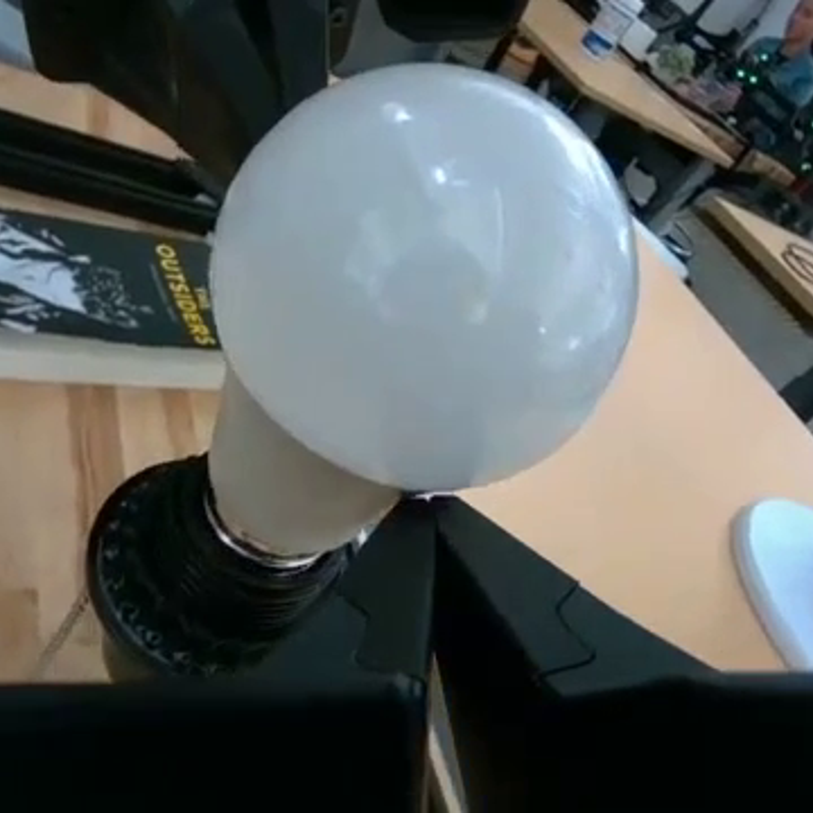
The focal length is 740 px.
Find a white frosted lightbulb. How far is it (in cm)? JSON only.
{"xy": [421, 267], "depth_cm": 9.5}
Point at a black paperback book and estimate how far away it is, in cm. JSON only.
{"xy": [46, 296], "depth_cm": 42.1}
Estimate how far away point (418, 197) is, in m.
0.096
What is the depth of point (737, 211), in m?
1.507
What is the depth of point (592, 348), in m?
0.101
